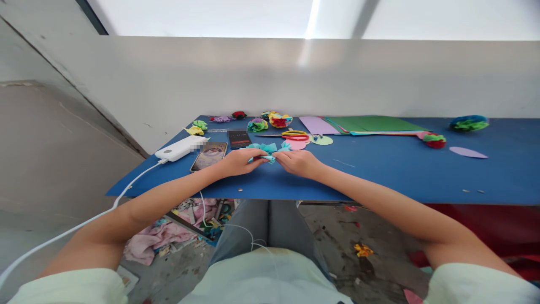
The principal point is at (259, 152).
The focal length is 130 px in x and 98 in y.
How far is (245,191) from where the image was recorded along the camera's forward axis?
0.966 ft

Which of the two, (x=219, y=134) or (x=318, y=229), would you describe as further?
(x=318, y=229)

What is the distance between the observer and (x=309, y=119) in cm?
67.2

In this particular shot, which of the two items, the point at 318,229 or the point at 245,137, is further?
the point at 318,229

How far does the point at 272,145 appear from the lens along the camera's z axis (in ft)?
1.402

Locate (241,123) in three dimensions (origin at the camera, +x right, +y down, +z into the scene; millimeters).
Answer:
(-89, -190, 663)

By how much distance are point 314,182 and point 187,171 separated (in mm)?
314

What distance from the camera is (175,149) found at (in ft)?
1.291

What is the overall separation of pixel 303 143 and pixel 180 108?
680 mm

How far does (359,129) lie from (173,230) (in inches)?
52.91

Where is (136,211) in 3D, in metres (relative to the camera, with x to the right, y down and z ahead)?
(-0.205, 0.133, 0.223)

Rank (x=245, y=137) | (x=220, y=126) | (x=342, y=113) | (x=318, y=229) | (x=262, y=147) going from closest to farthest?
(x=262, y=147) → (x=245, y=137) → (x=220, y=126) → (x=342, y=113) → (x=318, y=229)

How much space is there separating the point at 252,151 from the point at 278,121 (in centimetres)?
31.4

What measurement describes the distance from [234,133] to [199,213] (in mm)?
840

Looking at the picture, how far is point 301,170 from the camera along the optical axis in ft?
0.928

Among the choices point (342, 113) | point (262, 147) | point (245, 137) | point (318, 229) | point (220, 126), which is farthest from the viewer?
point (318, 229)

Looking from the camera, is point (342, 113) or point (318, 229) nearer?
point (342, 113)

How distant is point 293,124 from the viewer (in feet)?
2.038

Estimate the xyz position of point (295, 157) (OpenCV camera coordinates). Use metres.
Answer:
(0.077, 0.015, 0.283)

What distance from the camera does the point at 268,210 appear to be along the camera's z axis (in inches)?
22.66

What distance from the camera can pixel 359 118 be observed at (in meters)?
0.697

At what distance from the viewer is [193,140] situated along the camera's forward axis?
0.445 m

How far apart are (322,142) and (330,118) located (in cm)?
33.2
